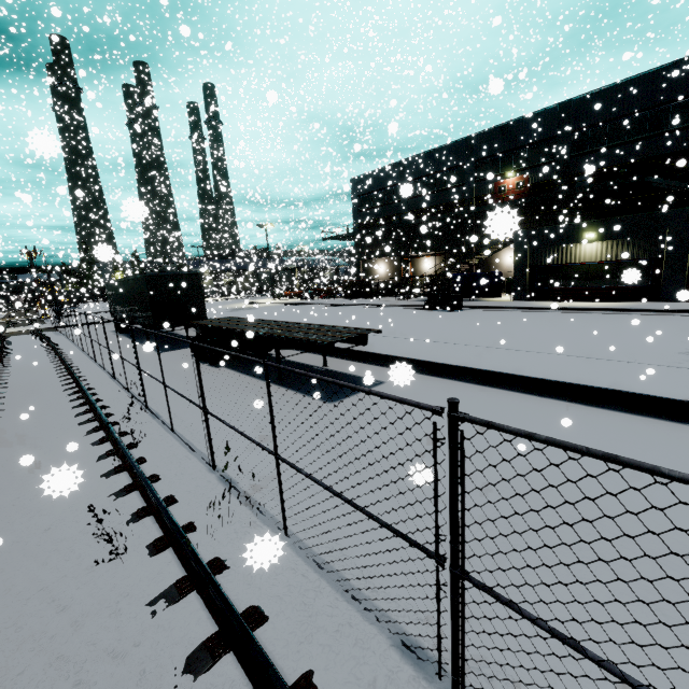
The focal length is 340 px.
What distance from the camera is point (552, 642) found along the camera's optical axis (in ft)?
8.82

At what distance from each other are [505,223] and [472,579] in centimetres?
201

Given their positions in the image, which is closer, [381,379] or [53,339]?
[381,379]

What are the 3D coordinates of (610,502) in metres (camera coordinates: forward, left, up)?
(4.62, -3.57, -2.12)

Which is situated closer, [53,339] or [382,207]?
[53,339]

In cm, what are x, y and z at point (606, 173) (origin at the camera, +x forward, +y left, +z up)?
(2631, -2002, 1303)

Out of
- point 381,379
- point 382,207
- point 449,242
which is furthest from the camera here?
point 382,207

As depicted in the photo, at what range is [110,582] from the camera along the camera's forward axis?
3381mm

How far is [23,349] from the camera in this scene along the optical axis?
1911 centimetres

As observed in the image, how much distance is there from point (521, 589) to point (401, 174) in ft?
139

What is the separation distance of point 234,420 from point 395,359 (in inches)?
231

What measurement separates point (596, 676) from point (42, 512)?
620 centimetres

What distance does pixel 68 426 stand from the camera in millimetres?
7520

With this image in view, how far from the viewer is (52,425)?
25.0 feet

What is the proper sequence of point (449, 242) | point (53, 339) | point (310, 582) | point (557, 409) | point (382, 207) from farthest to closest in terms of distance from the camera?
1. point (382, 207)
2. point (449, 242)
3. point (53, 339)
4. point (557, 409)
5. point (310, 582)

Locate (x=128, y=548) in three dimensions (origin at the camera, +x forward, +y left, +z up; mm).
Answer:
(3822, 2395, -2263)

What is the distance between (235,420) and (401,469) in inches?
150

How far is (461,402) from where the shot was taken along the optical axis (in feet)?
27.6

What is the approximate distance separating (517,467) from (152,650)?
517cm

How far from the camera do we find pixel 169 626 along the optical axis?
2.91 m

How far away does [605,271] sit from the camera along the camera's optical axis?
21.2 metres

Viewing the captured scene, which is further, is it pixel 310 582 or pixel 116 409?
pixel 116 409

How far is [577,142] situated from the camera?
27.3 m
